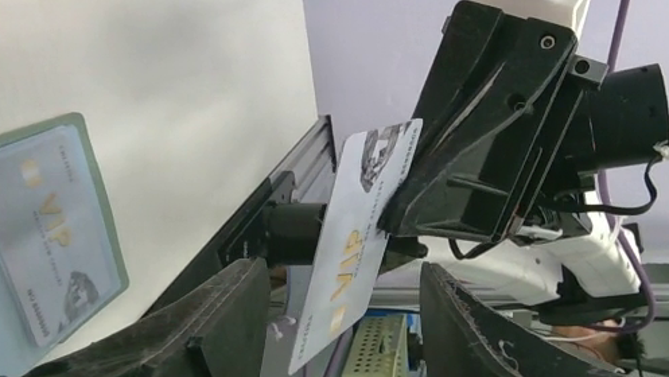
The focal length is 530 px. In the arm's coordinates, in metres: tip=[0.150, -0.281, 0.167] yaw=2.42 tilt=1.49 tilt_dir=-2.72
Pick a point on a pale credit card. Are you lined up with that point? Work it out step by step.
Pale credit card: at (39, 234)
Where the gripper would land if lowered vertically: left of the image
Offset right in the image ≈ 0.053 m
Offset up in the image ≈ 0.024 m
Image right, in the arm's axes = (cos(yaw), sin(yaw)) = (cos(2.42), sin(2.42)) = (-0.751, 0.661)
Image up, in the arm's axes = (-sin(yaw), cos(yaw)) = (-0.661, -0.751)
Move = offset right * image right + offset up * image up = 0.053 * (-0.751, 0.661) + 0.024 * (-0.661, -0.751) = (-0.056, 0.017) m
Target = tip + move = (0.150, -0.281) + (-0.056, 0.017) = (0.094, -0.264) m
Length of the move = sqrt((-0.056)^2 + 0.017^2) = 0.059 m
Lined up (within 0.02 m)? 0.059 >= 0.02, so no
